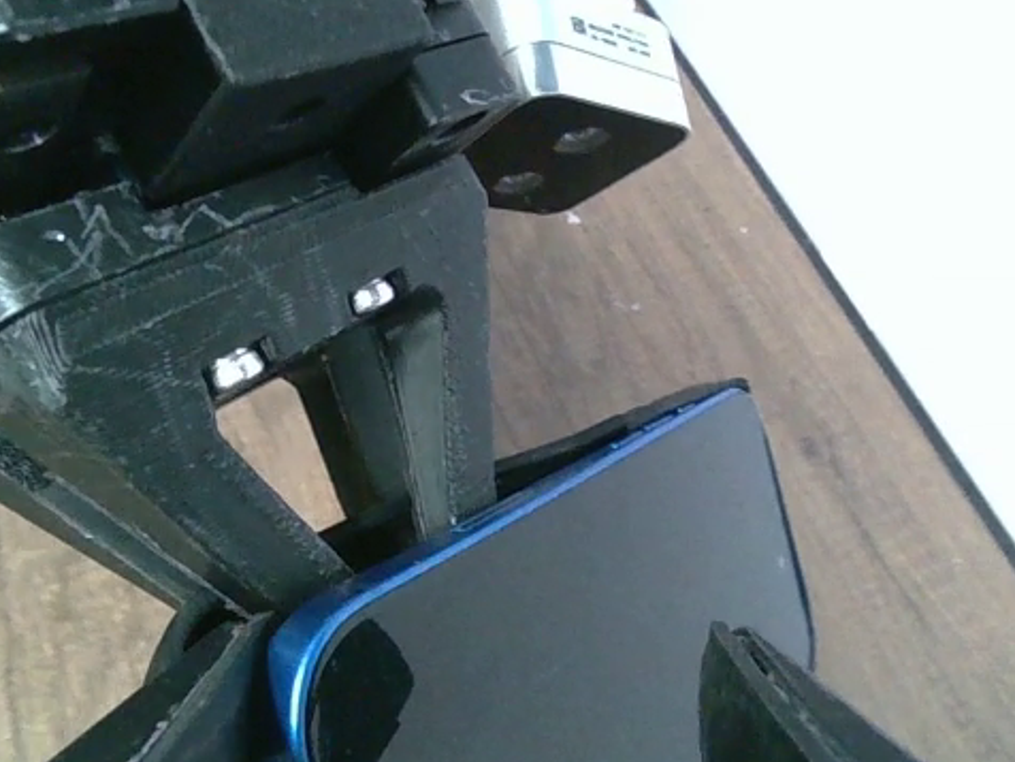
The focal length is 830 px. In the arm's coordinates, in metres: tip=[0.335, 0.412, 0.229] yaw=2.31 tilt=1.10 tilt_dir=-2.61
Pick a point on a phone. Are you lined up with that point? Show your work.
Phone: pixel (487, 699)
Where the gripper would land if it went straight down: (475, 697)
Offset right in the picture ≈ 0.003 m
Offset up in the picture ≈ 0.002 m
Picture right, in the arm's axes = (cos(yaw), sin(yaw)) = (cos(2.31), sin(2.31)) = (-0.674, 0.739)
Picture up, in the arm's axes = (-sin(yaw), cos(yaw)) = (-0.739, -0.674)
Move = offset right × picture right + offset up × picture up = 0.003 × (-0.674, 0.739) + 0.002 × (-0.739, -0.674) = (-0.004, 0.001) m
New position = tip + move = (0.335, 0.412) + (-0.004, 0.001) = (0.331, 0.413) m
Distance to move = √((-0.004)² + 0.001²) = 0.004 m
Lined up (within 0.02 m)? 0.004 < 0.02, so yes
